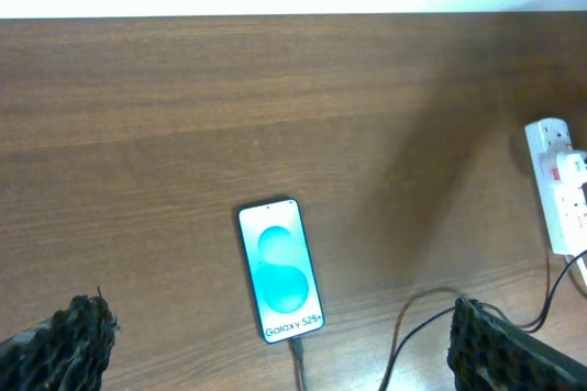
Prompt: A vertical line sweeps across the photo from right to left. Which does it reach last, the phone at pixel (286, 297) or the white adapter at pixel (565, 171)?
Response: The phone.

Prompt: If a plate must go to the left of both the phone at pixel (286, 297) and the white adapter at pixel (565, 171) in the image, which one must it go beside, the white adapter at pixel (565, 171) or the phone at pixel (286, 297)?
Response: The phone.

